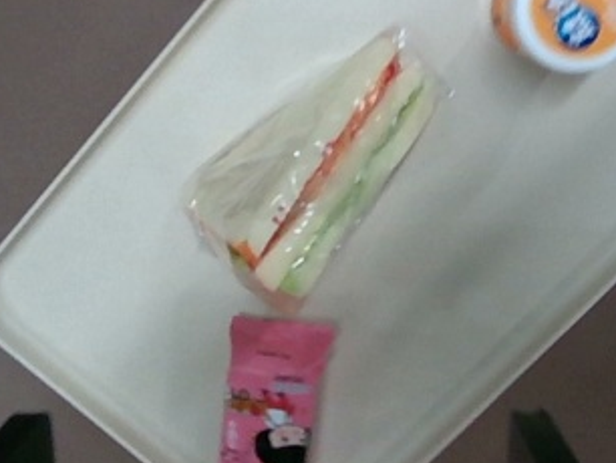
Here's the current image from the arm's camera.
Query: What's the biggest dimension of the sandwich at pixel <317, 168>?
Result: 151 millimetres
Query: What does the sandwich at pixel <317, 168> measure across?
Result: 75 millimetres
Query: What's the depth to the sandwich at pixel <317, 168>?
Result: 398 millimetres
Query: Please compute the straight-line distance between the cup at pixel <568, 7> and the tray at pixel <87, 272>.
Result: 299 millimetres
